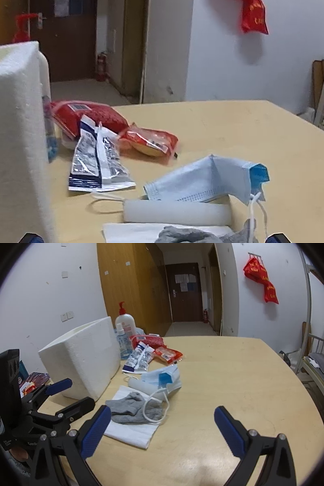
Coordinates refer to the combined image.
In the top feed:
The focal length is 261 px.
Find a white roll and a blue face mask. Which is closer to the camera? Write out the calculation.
White roll: at (177, 214), depth ≈ 24.8 cm
Blue face mask: at (207, 178), depth ≈ 28.4 cm
Depths: 24.8 < 28.4
Answer: white roll
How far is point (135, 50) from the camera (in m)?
2.862
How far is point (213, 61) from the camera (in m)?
1.676
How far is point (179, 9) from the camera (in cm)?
160.3
